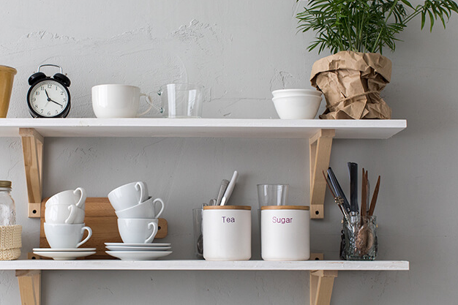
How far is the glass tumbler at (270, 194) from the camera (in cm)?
128.6
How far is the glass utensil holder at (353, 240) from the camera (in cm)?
124.2
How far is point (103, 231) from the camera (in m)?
1.350
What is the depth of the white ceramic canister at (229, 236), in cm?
119.1
